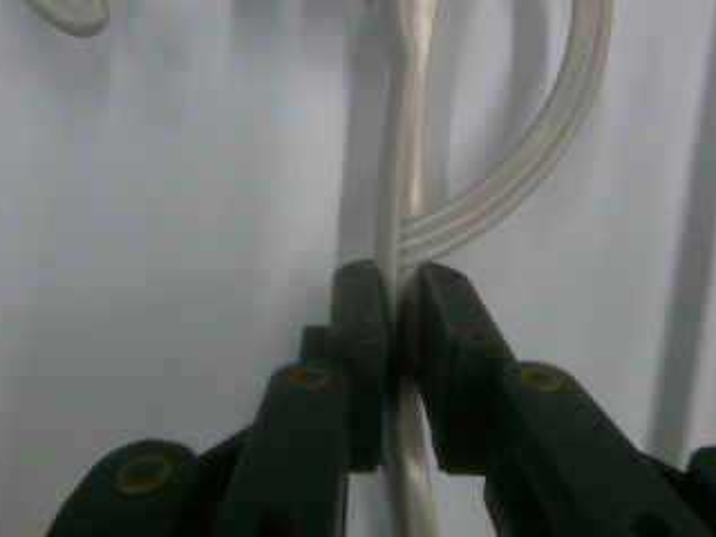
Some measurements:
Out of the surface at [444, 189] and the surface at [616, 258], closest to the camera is the surface at [444, 189].
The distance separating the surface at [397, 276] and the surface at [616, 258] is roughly 2.8 inches.
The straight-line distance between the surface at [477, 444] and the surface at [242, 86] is 3.9 inches.
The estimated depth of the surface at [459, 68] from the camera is 5.1 inches.
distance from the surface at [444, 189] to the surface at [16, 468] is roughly 4.6 inches
